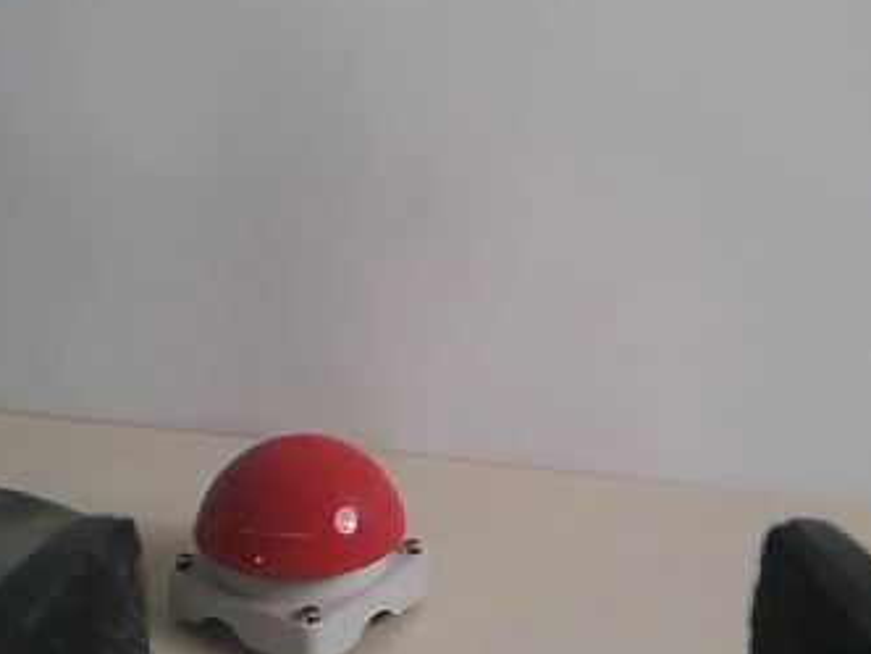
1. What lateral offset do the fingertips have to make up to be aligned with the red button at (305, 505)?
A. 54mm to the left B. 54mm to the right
A
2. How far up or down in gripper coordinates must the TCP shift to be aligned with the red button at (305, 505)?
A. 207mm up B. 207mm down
B
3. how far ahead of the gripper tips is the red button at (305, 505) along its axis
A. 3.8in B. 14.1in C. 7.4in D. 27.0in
B
